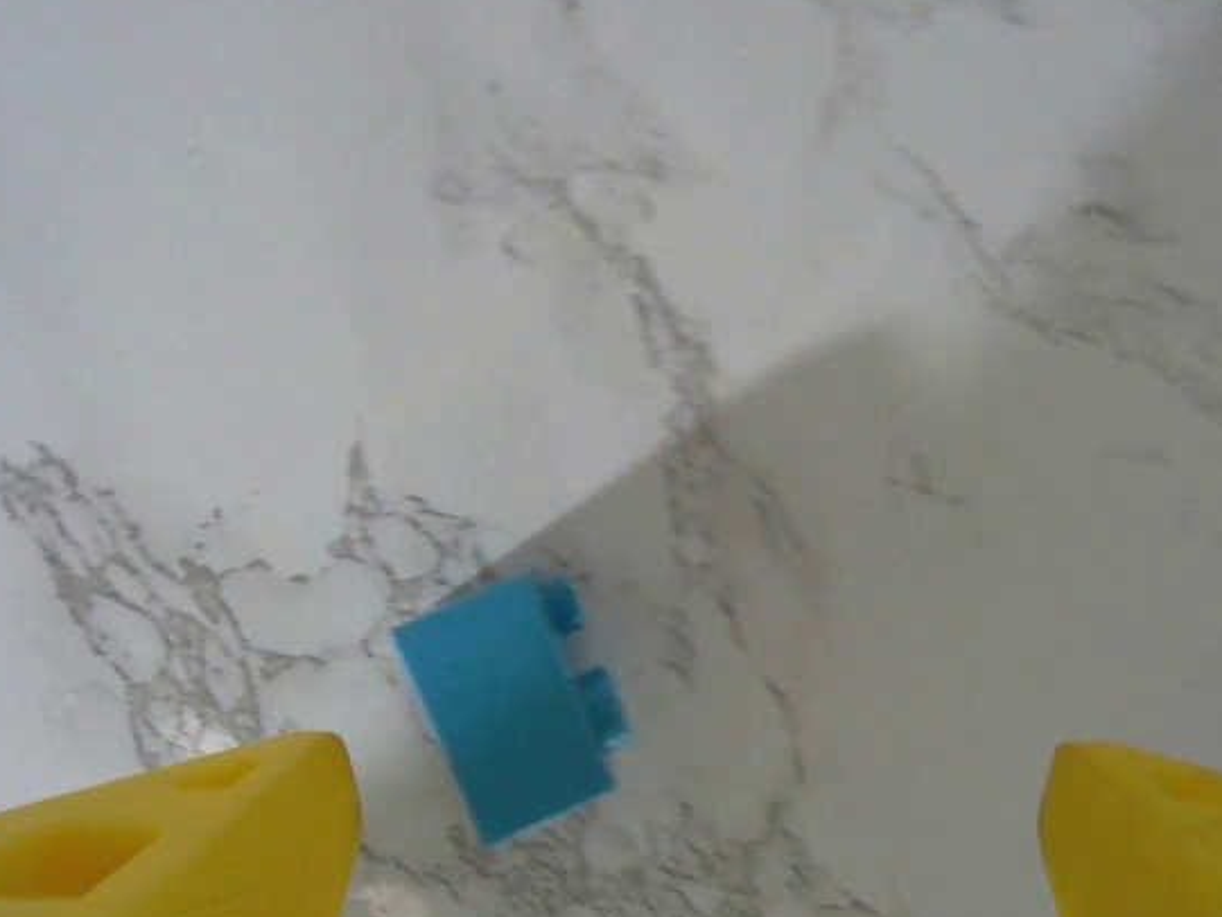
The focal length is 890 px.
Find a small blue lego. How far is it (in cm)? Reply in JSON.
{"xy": [513, 705], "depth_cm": 11.7}
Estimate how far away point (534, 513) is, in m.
0.148
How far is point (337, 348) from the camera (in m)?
0.145
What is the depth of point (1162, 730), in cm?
16.3
